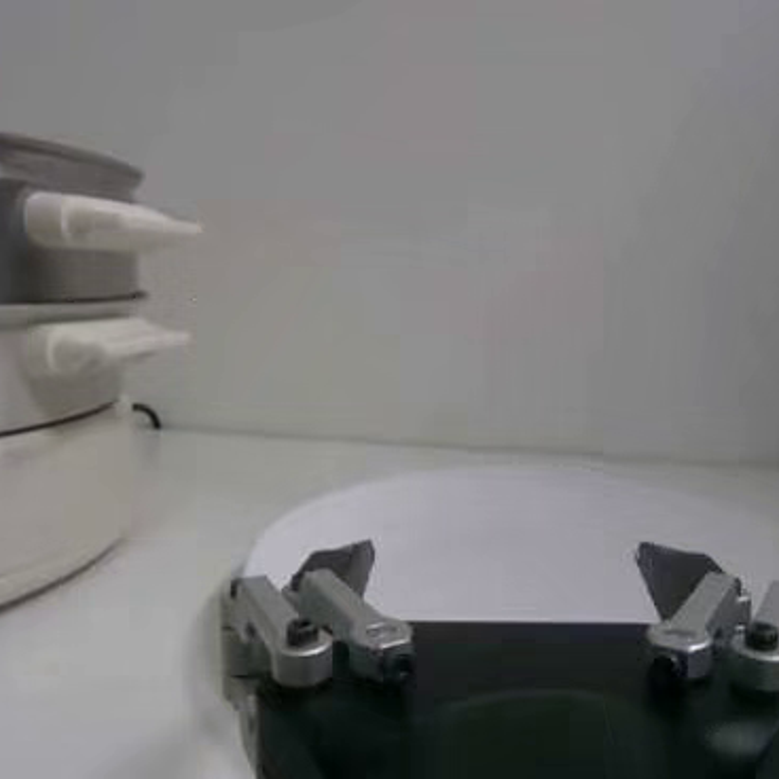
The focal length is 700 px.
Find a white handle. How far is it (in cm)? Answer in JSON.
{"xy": [70, 221], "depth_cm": 30.5}
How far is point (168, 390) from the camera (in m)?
0.685
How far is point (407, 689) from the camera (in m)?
0.140
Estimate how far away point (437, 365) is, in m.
0.671
